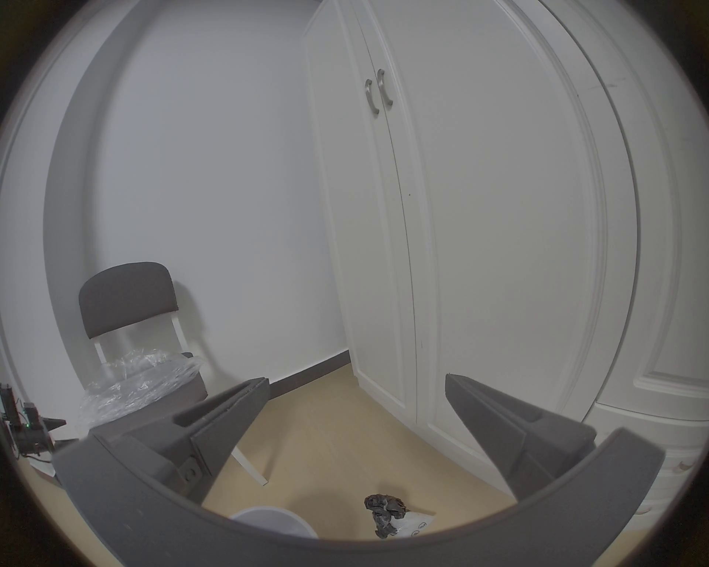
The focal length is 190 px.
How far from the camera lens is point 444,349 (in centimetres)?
38.9

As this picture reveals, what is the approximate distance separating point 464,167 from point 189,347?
1080 millimetres

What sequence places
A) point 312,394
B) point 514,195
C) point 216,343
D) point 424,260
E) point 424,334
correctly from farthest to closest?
point 312,394 > point 216,343 > point 424,334 > point 424,260 > point 514,195

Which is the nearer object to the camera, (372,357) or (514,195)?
(514,195)

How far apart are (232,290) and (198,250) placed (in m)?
0.222

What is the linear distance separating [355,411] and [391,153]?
93.3 centimetres

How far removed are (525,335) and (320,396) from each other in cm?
90.6

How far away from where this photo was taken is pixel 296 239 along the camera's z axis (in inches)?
34.05

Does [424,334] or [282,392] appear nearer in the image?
[424,334]

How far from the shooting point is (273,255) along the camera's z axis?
0.816m

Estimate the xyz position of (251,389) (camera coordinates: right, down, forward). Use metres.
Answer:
(-0.045, 0.046, 0.070)

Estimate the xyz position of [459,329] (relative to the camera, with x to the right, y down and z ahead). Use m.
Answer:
(0.210, 0.089, 0.345)

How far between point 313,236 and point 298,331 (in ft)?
1.568

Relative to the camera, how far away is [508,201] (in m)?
0.215

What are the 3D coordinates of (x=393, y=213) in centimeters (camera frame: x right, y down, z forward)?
(9.0, -16.4, 41.6)

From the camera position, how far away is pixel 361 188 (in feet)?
1.587

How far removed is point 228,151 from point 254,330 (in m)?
0.820

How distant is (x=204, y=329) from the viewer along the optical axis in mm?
678

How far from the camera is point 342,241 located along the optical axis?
0.643 meters

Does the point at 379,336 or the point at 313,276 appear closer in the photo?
the point at 379,336

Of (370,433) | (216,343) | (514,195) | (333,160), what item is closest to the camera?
(514,195)

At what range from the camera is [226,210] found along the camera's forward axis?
0.682 m

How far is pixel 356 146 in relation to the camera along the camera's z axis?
447 millimetres
